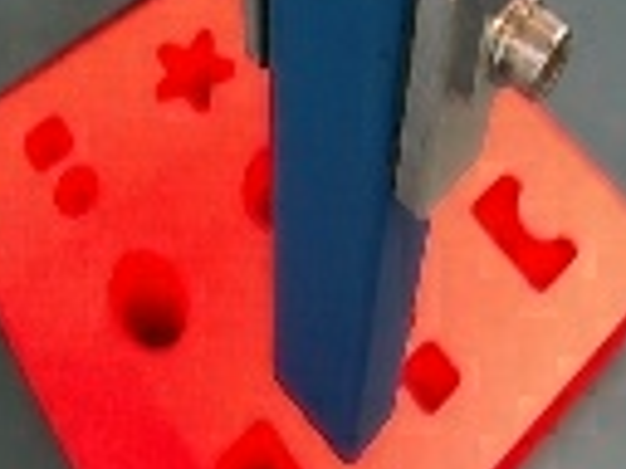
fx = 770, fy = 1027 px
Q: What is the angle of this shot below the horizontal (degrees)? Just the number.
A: 55
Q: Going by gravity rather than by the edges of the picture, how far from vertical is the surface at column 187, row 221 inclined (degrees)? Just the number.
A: 89
